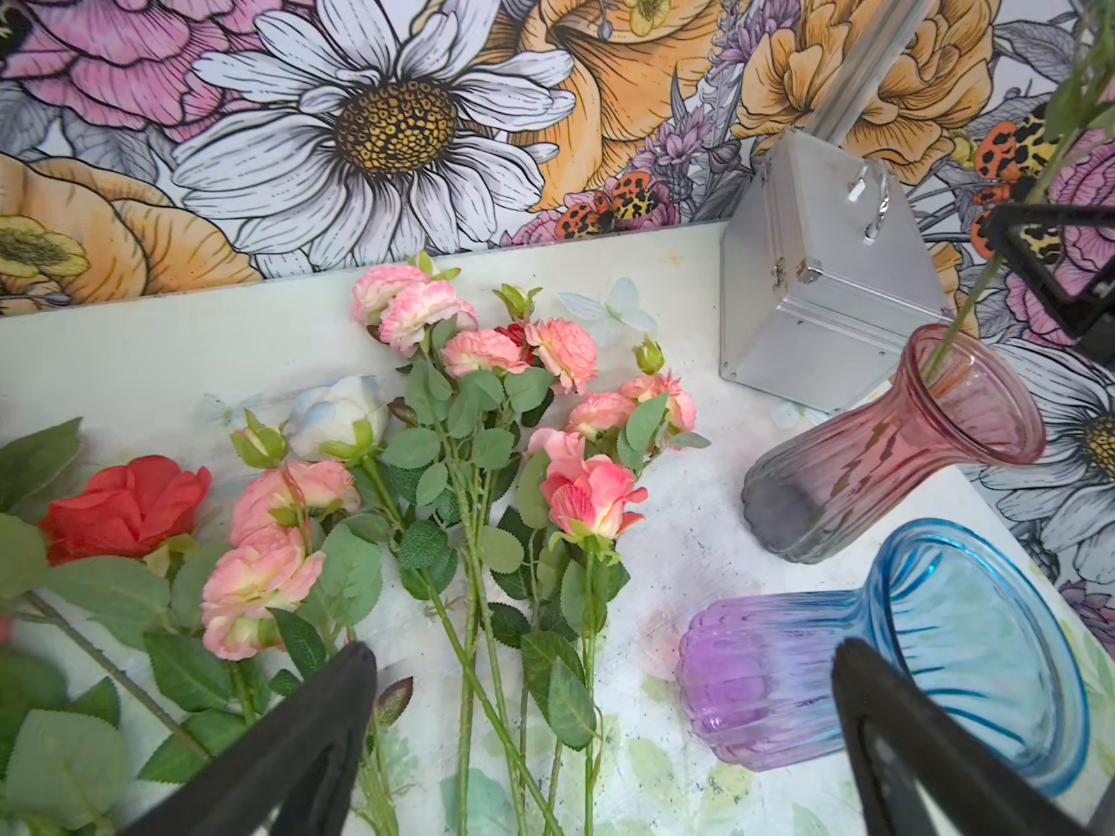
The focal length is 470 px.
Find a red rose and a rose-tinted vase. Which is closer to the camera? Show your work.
Red rose: at (138, 503), depth ≈ 28.4 cm
Rose-tinted vase: at (826, 483), depth ≈ 38.1 cm
Depths: 28.4 < 38.1
Closer to the camera: red rose
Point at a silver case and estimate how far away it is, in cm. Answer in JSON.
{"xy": [826, 300], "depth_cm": 43.7}
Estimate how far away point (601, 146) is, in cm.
52.8
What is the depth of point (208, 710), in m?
0.275
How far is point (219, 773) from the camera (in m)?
0.064
